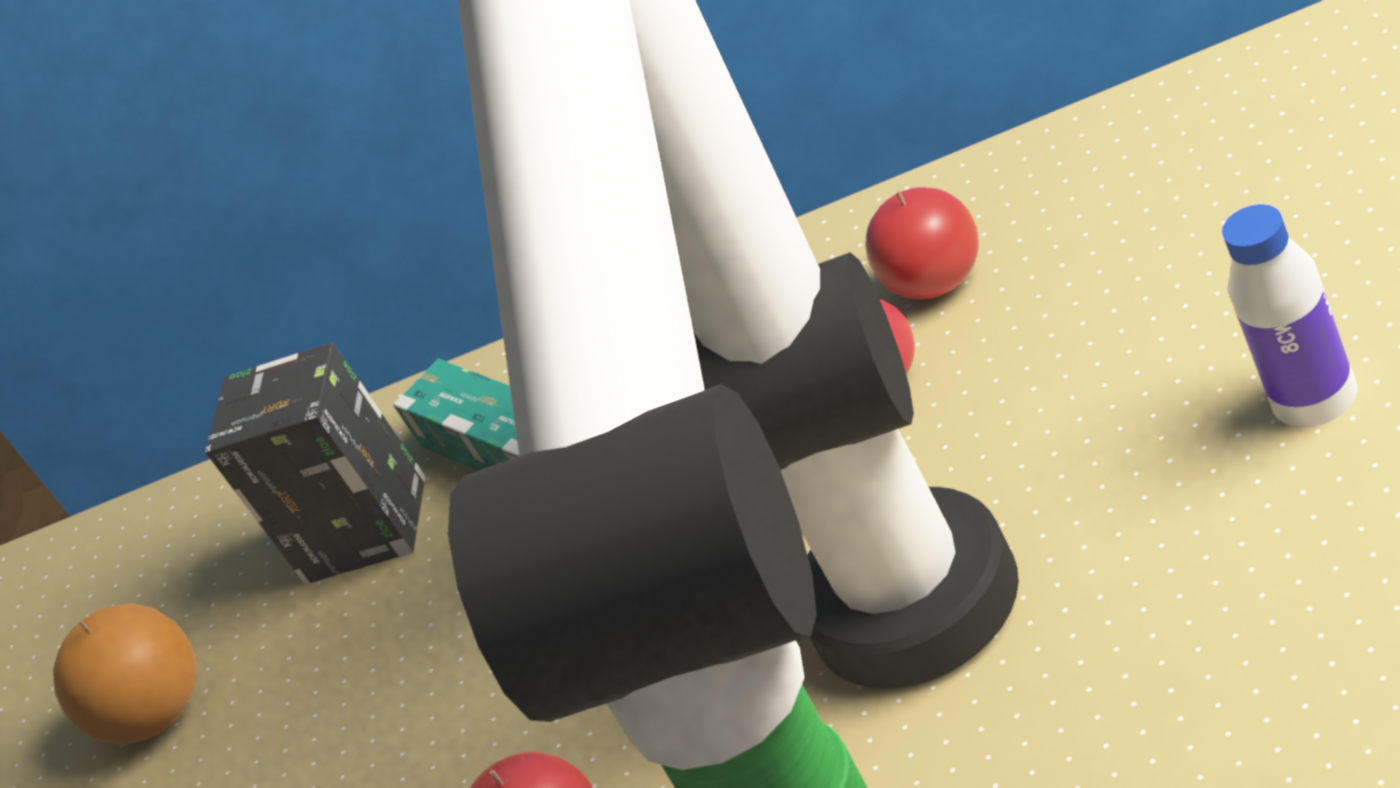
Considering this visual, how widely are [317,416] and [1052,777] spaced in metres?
0.491

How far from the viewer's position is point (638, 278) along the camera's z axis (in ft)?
2.848

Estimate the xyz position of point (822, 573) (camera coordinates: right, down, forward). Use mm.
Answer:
(64, 93, 1315)

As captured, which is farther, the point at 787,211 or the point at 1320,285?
the point at 1320,285

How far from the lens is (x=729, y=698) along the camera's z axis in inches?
32.87

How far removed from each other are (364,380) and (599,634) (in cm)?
116.7

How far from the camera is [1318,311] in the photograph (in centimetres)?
125.5

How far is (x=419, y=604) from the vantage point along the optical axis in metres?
1.488

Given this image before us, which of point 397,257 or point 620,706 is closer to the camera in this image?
point 620,706

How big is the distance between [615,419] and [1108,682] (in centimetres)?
48.0

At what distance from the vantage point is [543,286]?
867mm

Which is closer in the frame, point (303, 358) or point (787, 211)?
point (787, 211)

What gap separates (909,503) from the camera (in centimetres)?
124.5

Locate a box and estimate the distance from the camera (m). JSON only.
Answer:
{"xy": [317, 464], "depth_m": 1.478}

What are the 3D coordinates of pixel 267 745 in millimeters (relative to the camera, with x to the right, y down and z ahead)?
(-248, 202, 1454)

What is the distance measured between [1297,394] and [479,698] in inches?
18.69

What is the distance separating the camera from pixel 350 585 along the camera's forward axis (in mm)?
1528

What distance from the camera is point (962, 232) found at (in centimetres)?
146.2
